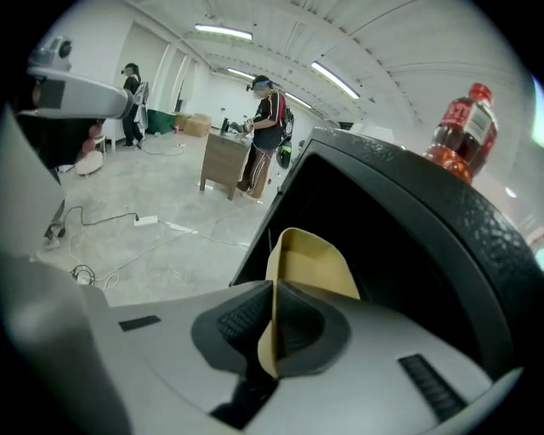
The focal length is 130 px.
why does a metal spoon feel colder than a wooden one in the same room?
metal conducts heat away from your hand faster than wood does, so it feels colder even at the same temperature.
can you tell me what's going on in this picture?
a gripper is holding a pale tan container by a black textured box-like object with a bottle on top, in a white room with a couple of people in the background.
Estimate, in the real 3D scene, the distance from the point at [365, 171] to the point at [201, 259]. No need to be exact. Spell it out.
one hundred sixteen centimetres
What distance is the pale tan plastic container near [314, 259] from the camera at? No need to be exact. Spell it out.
nineteen centimetres
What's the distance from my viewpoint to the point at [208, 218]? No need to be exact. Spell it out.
one hundred thirty centimetres
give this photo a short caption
gripper holding a tan container
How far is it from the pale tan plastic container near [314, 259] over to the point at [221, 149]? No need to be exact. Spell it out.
one hundred forty-nine centimetres
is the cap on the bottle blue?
no, it's red
